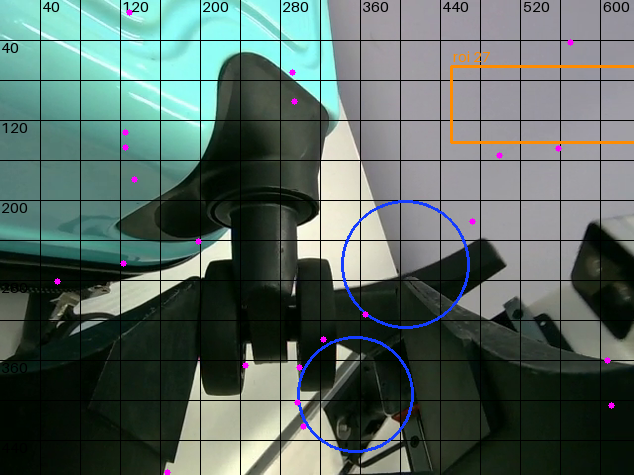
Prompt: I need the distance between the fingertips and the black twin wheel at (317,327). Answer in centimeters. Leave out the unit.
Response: 1.8

